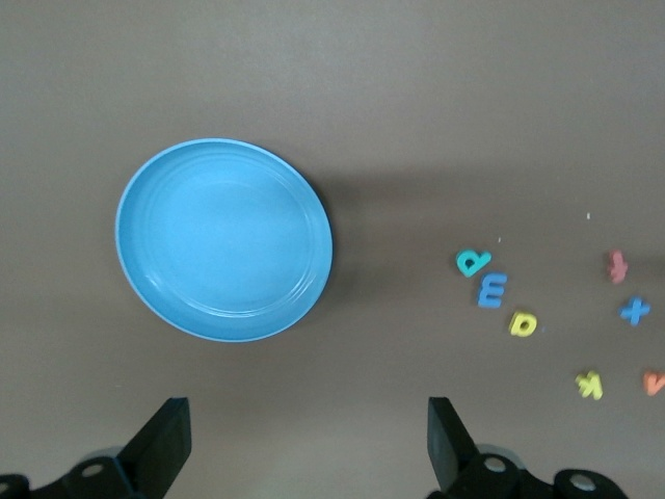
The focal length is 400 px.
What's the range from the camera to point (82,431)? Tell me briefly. The picture puts point (82,431) at a depth of 471mm.
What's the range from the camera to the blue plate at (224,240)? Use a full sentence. The picture puts the blue plate at (224,240) at a depth of 388mm.
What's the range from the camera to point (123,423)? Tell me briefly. The picture puts point (123,423) at a depth of 468mm.
